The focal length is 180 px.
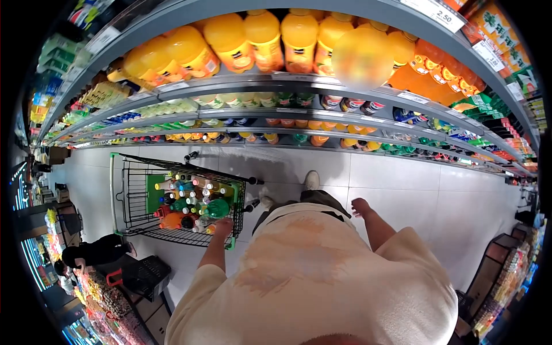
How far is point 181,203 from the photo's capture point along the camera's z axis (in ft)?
3.23

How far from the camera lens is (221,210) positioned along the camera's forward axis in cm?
84.5

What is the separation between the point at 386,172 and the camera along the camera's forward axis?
4.701 ft

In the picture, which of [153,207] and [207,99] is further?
[153,207]

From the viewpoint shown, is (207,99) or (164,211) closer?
(207,99)

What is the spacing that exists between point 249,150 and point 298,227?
1.19 meters

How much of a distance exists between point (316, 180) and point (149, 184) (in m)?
1.24

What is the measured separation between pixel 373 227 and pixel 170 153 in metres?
1.79

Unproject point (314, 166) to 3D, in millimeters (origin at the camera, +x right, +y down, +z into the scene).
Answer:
(269, -60, 1486)

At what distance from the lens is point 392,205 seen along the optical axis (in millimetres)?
1380

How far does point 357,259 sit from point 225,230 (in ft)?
1.89

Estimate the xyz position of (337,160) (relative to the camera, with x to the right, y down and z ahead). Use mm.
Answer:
(476, -114, 1483)

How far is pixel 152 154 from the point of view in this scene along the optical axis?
5.003 feet

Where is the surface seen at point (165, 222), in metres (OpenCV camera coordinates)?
(-0.707, 0.295, 0.867)

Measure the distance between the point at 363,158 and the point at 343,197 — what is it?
38.9 cm

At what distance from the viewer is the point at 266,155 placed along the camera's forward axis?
1.46 metres

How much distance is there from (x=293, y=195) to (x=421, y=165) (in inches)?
51.86

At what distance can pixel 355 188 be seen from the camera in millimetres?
1488

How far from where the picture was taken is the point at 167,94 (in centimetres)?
41.5

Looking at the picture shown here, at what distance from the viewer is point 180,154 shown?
1456mm
